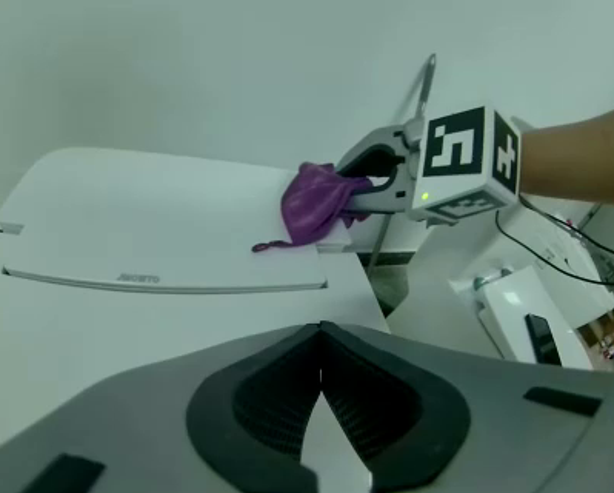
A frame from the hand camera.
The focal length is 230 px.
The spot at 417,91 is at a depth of 46.4 cm.
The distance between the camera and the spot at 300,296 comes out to 21.9 cm.
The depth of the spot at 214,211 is 24.5 cm.
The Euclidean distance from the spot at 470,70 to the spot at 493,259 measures 49.6 cm.
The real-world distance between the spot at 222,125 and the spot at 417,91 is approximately 48.0 cm.
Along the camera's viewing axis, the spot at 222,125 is 44.1 cm out.
